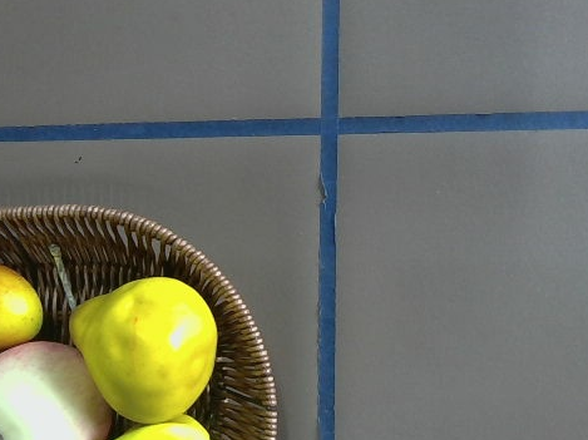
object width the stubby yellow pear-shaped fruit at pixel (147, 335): 6.5 cm
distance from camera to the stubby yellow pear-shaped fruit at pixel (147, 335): 28.0 cm
